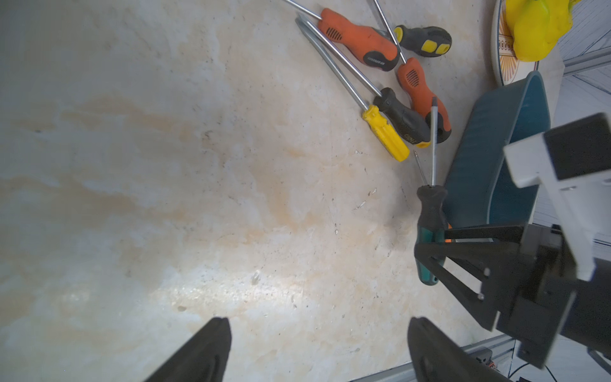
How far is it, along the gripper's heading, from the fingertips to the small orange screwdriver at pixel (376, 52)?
16.7 cm

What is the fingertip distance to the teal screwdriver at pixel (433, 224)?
16.3 cm

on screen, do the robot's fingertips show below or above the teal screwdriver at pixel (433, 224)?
Below

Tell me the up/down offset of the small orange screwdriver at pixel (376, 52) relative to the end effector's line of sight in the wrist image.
Up: 11.3 cm

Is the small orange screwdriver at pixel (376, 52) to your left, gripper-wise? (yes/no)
No

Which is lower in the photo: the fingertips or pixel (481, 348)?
Pixel (481, 348)

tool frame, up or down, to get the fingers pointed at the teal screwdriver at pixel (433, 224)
Down

